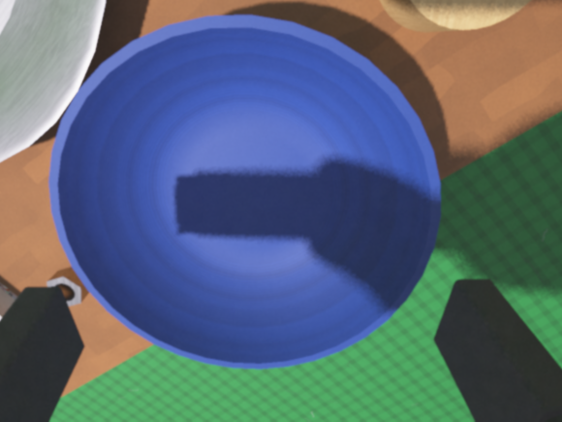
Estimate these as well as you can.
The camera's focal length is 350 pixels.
Prompt: What is the distance that the fingertips are from the bowl at pixel [244, 191]? Tell me briefly.
Response: Approximately 0.057 meters.

Prompt: Are your fingers closer to pixel [31, 248] or the nut? Tell me briefly.
Response: My pick is the nut.

Prompt: Pixel [214, 6] — how much sideways and how much up or down to line up? Tell me briefly.
Response: Needs 0.015 meters to the left and 0.075 meters up to point at pixel [214, 6].

Prompt: Given the gripper's current pointing direction, how far ahead of the fingertips is pixel [214, 6]? Tell me briefly.
Response: Estimated 0.070 meters.

